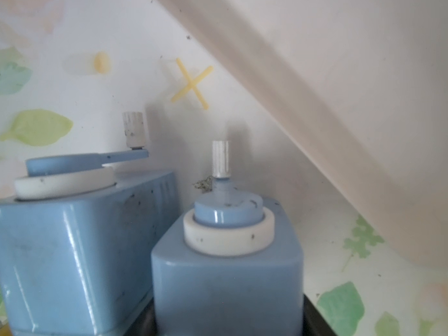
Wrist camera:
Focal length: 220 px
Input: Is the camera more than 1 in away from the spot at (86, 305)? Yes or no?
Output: Yes.
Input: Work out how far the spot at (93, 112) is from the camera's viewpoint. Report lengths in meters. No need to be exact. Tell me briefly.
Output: The range from the camera to the spot at (93, 112) is 0.15 m.
